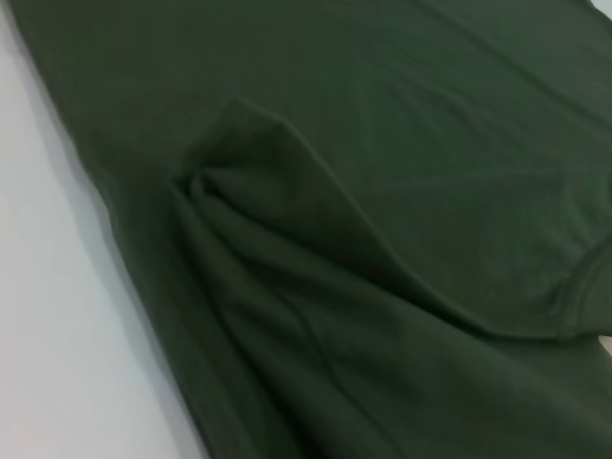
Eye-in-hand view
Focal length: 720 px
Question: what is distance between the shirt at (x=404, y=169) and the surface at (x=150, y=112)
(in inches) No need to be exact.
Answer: ~5 inches

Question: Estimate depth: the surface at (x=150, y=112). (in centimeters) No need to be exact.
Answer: Roughly 30 centimeters from the viewpoint.

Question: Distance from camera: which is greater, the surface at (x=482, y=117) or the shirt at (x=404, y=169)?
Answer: The surface at (x=482, y=117) is the more distant one.

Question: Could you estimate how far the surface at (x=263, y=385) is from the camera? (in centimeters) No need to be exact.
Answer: Looks like 22 centimeters.

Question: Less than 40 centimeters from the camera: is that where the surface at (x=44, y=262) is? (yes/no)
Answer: Yes.

